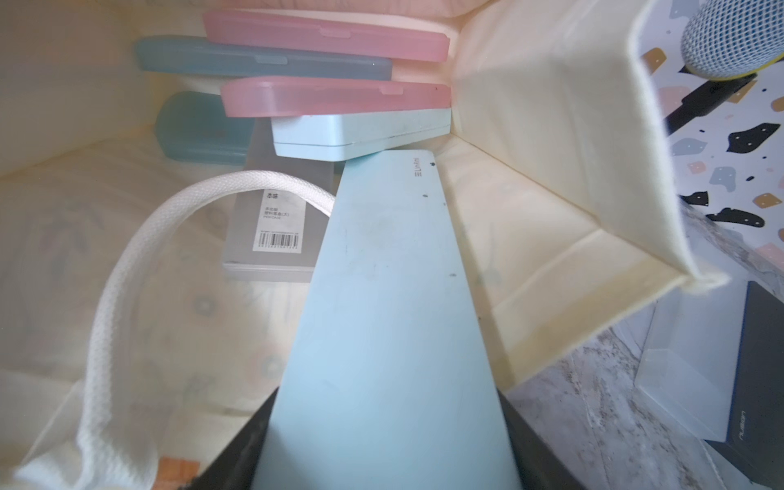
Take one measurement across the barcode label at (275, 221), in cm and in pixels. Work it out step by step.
Real size ≈ 2.9 cm
Opposite edges: (257, 219), (304, 225)
Size in the image = sqrt((304 - 257)^2 + (225 - 219)^2) = 47 px
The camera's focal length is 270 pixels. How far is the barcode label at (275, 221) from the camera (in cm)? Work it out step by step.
Distance from the camera = focal length * real size / size in the image = 270 * 2.9 / 47 = 16.7 cm
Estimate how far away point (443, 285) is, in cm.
10.7
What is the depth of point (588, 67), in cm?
7.5
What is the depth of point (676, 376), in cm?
29.4
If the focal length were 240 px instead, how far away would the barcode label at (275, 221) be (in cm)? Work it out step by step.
Distance from the camera = focal length * real size / size in the image = 240 * 2.9 / 47 = 14.8 cm
